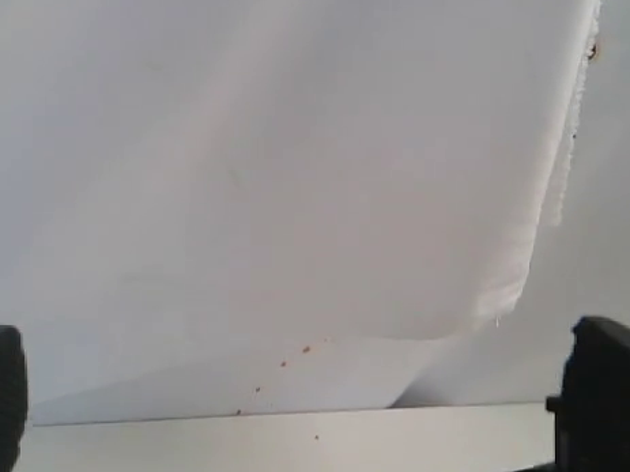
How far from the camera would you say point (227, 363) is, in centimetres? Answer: 59.1 centimetres
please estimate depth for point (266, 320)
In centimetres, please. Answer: 57.4 centimetres
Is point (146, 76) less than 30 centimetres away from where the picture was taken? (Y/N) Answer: N
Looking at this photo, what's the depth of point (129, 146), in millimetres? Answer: 453 millimetres
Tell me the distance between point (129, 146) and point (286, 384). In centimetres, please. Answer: 28.6 centimetres
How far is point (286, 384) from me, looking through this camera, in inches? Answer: 24.9 inches
